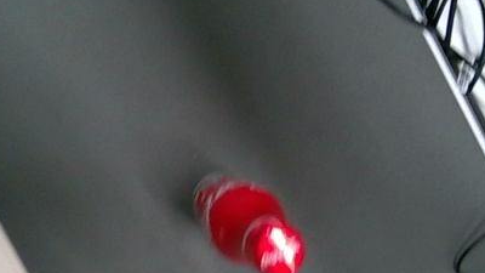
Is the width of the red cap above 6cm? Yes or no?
No
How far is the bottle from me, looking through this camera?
Roughly 25.8cm
